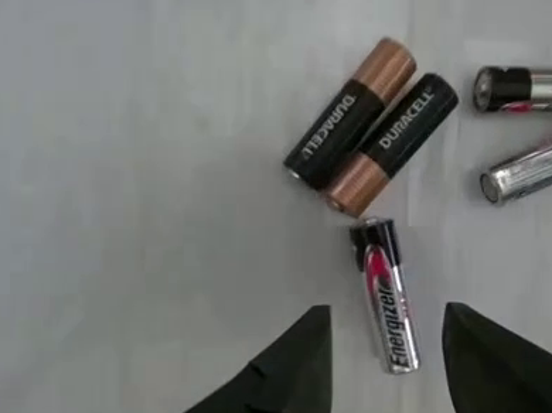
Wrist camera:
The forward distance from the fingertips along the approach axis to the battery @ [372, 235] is 38 mm.
